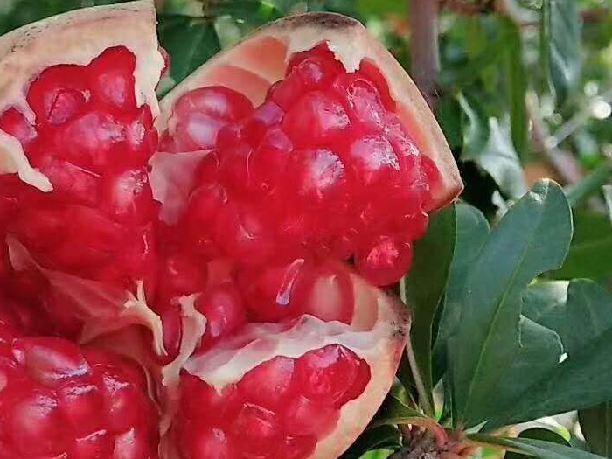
> Please tell me the depth of the pomegranate fruit @ (154, 267) as seen from the camera. Report lengths in centimeters.
30 cm
> Please tell me the depth of the cluster of pomegranate seeds @ (304, 172) as seen from the camera. Report lengths in centimeters.
29 cm
> Please tell me the depth of the green leaf @ (503, 295) as seen from the camera. Report lengths in centimeters.
29 cm
> Please tell me the depth of the point at (472, 163) as seen from the camera. Report lengths in centimeters.
41 cm
> Please tell me the depth of the point at (263, 288) as seen from the camera. Report lengths in centimeters.
30 cm
> Please tell me the depth of the point at (80, 23) as seen from the camera. Report lengths in centimeters.
29 cm
